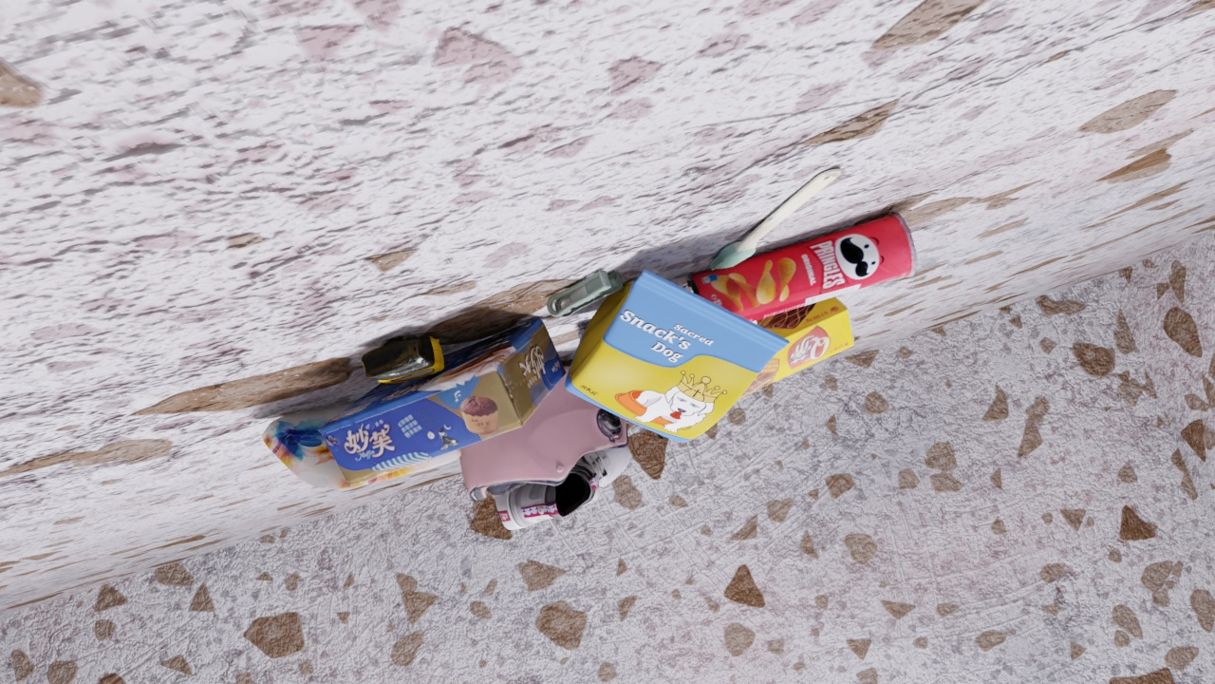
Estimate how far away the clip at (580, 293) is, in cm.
81.9
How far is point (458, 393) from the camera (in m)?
0.85
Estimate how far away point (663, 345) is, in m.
0.82
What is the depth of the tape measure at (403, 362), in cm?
82.0
